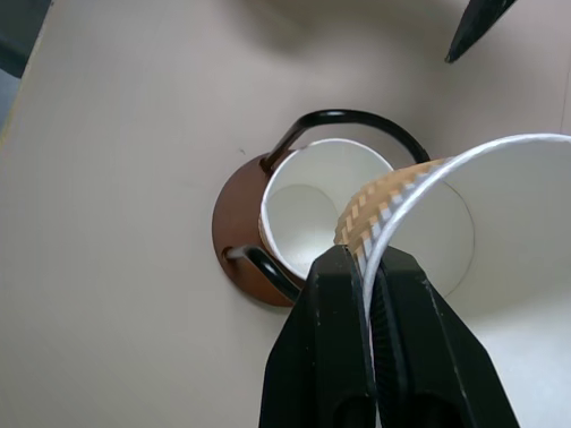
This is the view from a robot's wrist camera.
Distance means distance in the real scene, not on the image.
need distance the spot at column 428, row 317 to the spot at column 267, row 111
~10.6 in.
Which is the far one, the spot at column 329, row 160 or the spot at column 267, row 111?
The spot at column 267, row 111.
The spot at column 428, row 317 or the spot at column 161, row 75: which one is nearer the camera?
The spot at column 428, row 317.
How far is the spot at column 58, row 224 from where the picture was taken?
~11.1 in.
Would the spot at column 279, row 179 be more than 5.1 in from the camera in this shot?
Yes.
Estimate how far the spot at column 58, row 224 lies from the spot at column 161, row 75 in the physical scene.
~4.7 in.
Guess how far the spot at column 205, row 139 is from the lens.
~12.1 in.
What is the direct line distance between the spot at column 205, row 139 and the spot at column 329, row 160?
~3.9 in.
